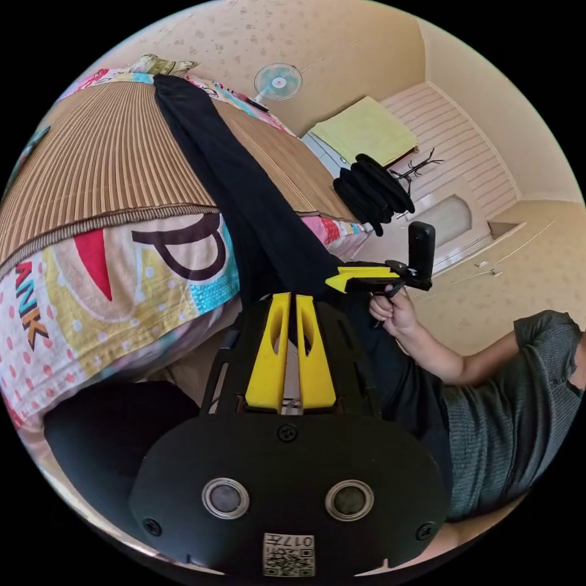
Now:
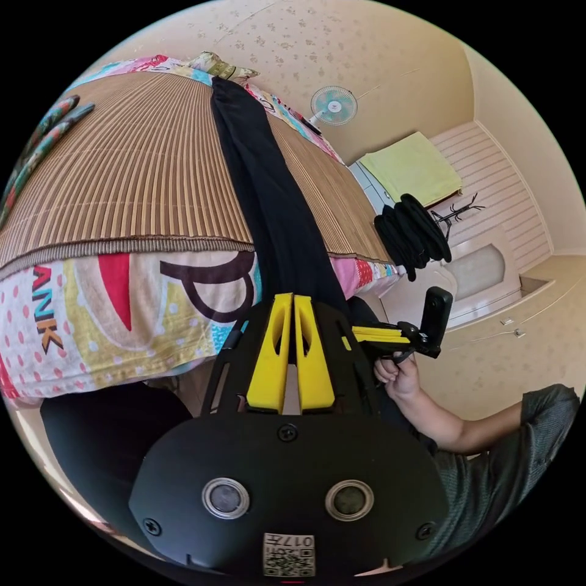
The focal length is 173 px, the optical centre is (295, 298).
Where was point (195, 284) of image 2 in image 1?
[167, 246]
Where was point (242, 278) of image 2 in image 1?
[211, 235]
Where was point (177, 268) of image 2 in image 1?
[149, 235]
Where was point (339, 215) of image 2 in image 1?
[296, 180]
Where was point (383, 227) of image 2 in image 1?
[342, 190]
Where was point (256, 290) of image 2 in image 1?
[227, 245]
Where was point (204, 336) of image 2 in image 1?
[184, 298]
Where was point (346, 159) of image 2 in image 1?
[296, 131]
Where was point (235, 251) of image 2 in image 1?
[201, 213]
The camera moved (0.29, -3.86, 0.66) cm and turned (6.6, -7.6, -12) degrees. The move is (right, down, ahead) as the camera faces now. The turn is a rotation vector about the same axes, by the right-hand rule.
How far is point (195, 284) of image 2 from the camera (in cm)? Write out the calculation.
Same point in image 1: (167, 246)
Lens distortion: too large to triangulate
Depth by eye ~ 13.5 cm
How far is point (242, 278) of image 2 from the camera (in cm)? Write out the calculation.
Same point in image 1: (211, 235)
Lens distortion: too large to triangulate
Depth by eye ~ 16.7 cm
